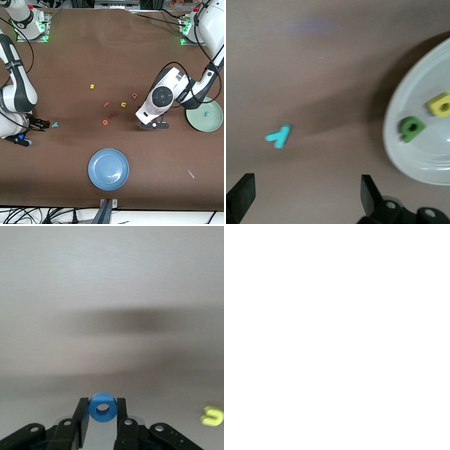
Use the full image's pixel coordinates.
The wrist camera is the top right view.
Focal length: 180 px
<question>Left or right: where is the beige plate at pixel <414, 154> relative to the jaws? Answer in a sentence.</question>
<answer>In this image, the beige plate at pixel <414, 154> sits on the gripper's right.</answer>
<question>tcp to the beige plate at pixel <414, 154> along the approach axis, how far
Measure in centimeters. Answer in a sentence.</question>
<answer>Along the gripper's pointing direction, the beige plate at pixel <414, 154> lies ahead of the fingertips by 6.8 cm.</answer>
